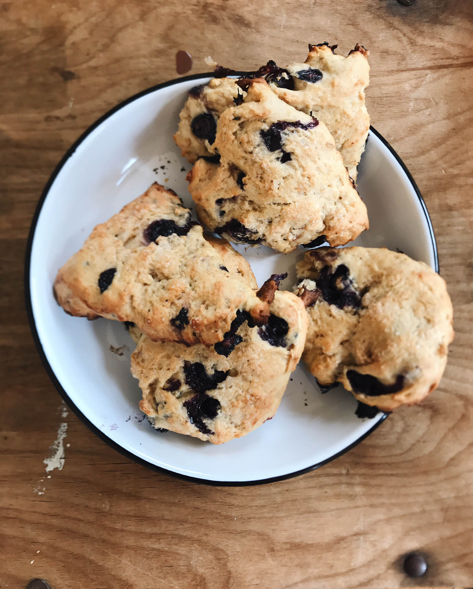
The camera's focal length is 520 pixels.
Prompt: Measured side to side, is the blueberry scone @ column 158, row 274 larger than 1 inch? (Y/N)
Response: Y.

Prompt: Judging by the image, how wide do you think the white ceramic plate is? Roughly is fine.
Response: About 9 inches.

Prompt: Which of the blueberry scone @ column 158, row 274 or the white ceramic plate is the shorter distance from the camera?
Response: The blueberry scone.

